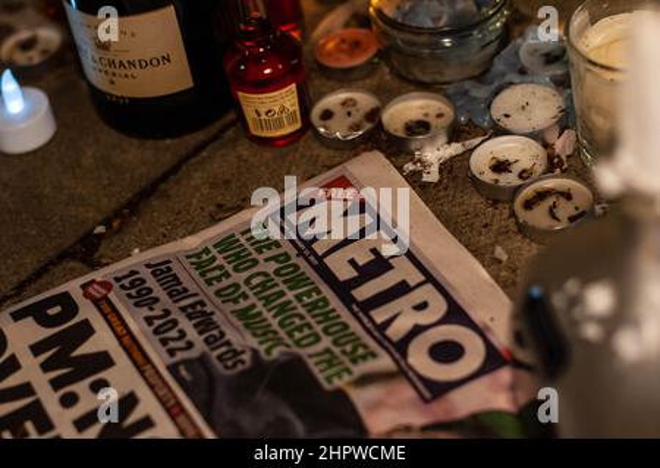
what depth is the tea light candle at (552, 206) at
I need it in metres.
0.742

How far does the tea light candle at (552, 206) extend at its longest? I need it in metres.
0.038

